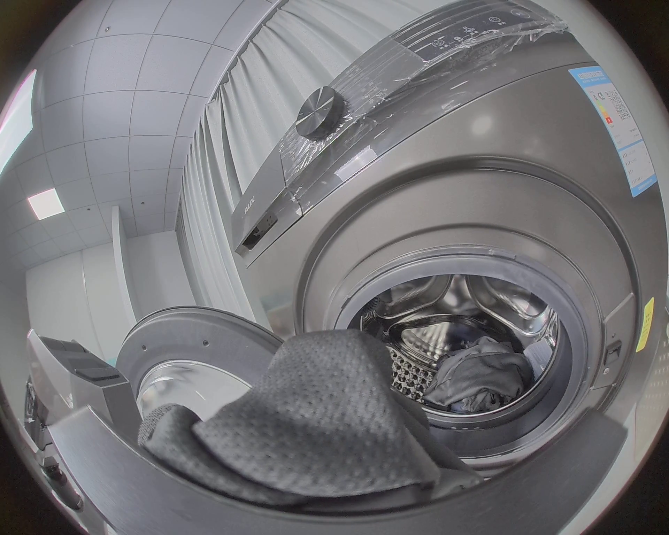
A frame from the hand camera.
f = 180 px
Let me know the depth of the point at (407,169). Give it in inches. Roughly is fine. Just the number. 5
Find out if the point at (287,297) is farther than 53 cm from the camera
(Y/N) N
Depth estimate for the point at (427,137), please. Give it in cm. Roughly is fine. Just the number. 12
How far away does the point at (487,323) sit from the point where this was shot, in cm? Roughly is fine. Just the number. 35
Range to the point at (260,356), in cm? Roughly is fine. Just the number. 25
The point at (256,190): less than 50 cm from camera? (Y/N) Y
